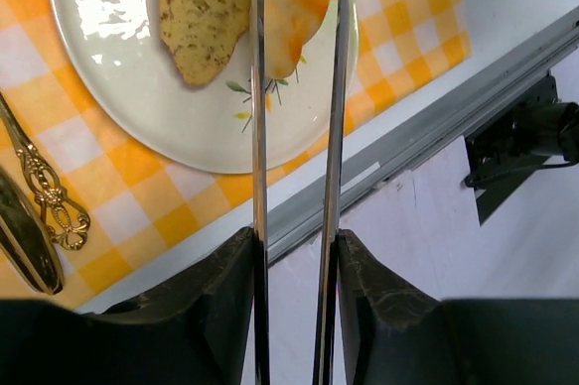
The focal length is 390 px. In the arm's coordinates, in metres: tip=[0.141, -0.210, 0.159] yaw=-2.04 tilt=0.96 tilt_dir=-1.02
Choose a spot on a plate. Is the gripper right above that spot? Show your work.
Plate: pixel (104, 0)
Going straight down, the gripper lands at: (180, 198)
Error right in the image ≈ -0.041 m
Error up in the image ≈ 0.118 m
Image right, in the arm's axes = (cos(yaw), sin(yaw)) = (cos(-2.04), sin(-2.04)) = (-0.452, -0.892)
Image up, in the arm's axes = (-sin(yaw), cos(yaw)) = (0.892, -0.452)
Move = error right × image right + error up × image up = -0.041 × (-0.452, -0.892) + 0.118 × (0.892, -0.452) = (0.124, -0.017) m
New position = tip + move = (0.141, -0.210) + (0.124, -0.017) = (0.265, -0.227) m
Distance to move = √(0.124² + (-0.017)²) = 0.125 m
Lined up (within 0.02 m)? 0.125 ≥ 0.02, so no
